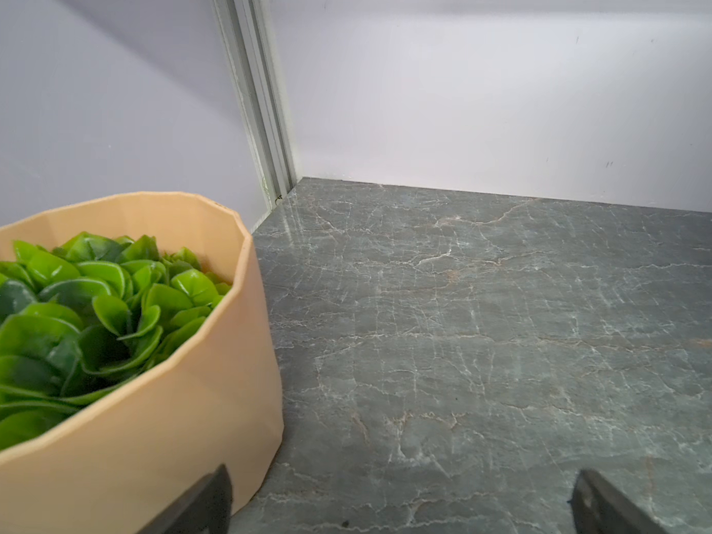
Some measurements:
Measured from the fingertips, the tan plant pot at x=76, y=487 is 9.1 cm away.
